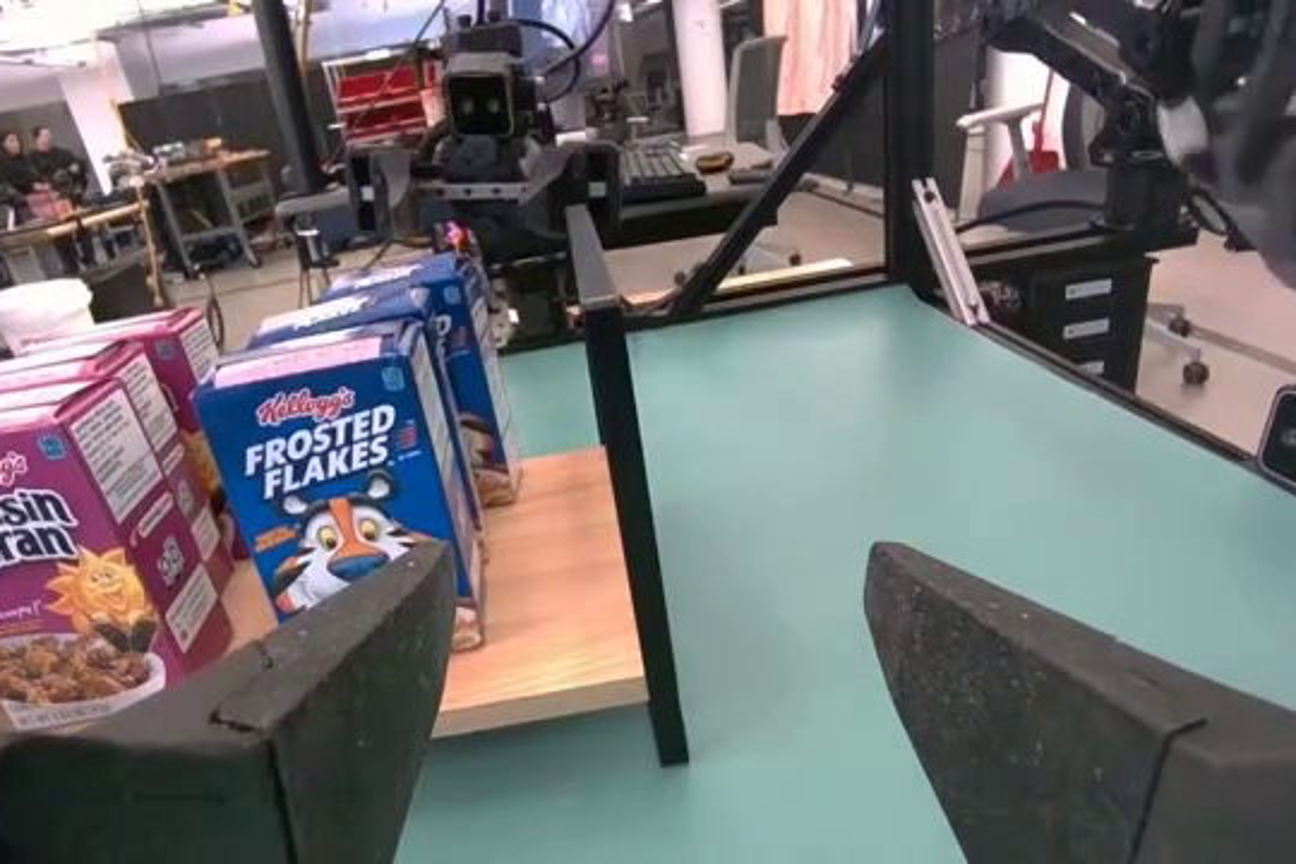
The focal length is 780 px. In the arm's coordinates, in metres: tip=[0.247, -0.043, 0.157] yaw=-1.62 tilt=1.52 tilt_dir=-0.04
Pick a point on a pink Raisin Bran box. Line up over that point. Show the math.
Pink Raisin Bran box: at (34, 565)
Going straight down, the gripper lands: below the image
Error right in the image ~ -0.217 m
Error up in the image ~ 0.137 m
Image right, in the arm's axes = (cos(yaw), sin(yaw)) = (cos(-1.62), sin(-1.62)) = (-0.049, -0.999)
Image up, in the arm's axes = (-sin(yaw), cos(yaw)) = (0.999, -0.049)
Move = error right * image right + error up * image up = -0.217 * (-0.049, -0.999) + 0.137 * (0.999, -0.049) = (0.147, 0.210) m
New position = tip + move = (0.247, -0.043) + (0.147, 0.210) = (0.394, 0.167) m
Distance to move = sqrt(0.147**2 + 0.210**2) = 0.256 m
Lined up before moving (within 0.02 m)? 0.256 >= 0.02, so no
